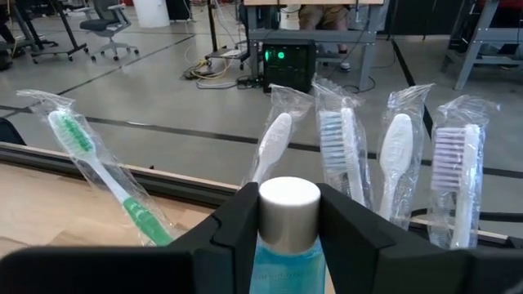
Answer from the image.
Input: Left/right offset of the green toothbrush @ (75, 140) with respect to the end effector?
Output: 12.2 centimeters left
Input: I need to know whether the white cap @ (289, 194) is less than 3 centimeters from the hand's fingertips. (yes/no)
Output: yes
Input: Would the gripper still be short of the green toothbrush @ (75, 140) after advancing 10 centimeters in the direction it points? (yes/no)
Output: no
